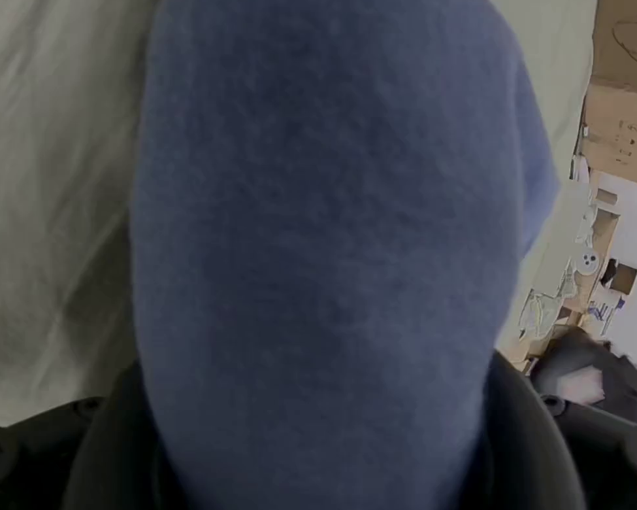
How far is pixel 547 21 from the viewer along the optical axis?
8.63 inches

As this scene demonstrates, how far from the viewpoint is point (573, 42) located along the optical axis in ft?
1.11

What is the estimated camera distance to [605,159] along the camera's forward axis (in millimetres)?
865

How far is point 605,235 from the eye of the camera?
4.714ft

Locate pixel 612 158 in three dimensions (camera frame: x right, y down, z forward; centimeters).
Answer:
(86.2, -22.4, 84.1)

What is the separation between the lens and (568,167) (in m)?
0.63

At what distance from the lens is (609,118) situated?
0.67 meters

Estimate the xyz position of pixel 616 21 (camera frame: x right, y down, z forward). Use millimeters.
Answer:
(696, -479, 544)

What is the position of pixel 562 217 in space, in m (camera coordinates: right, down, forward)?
(0.574, -0.058, 0.759)

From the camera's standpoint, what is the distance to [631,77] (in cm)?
53.6

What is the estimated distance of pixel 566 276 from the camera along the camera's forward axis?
911 mm

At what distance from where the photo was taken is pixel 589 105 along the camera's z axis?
0.67m
